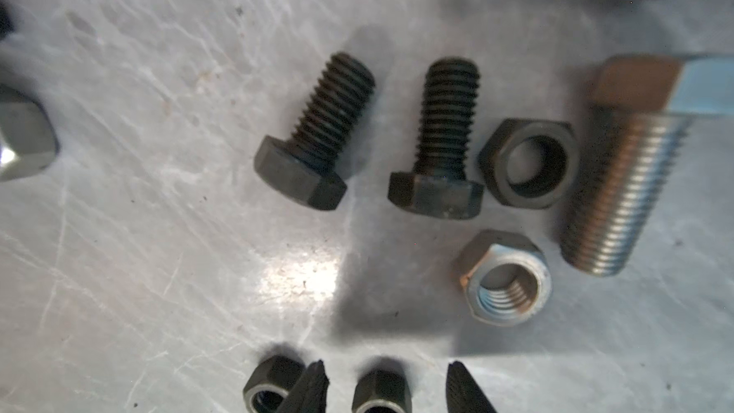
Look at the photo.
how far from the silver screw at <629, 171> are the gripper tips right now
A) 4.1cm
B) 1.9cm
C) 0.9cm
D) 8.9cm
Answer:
D)
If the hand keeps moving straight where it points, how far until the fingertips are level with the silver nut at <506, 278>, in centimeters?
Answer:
1.0cm
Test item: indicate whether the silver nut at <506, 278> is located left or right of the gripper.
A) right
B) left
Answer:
A)
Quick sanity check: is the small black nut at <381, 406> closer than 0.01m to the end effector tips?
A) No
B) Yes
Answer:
A)
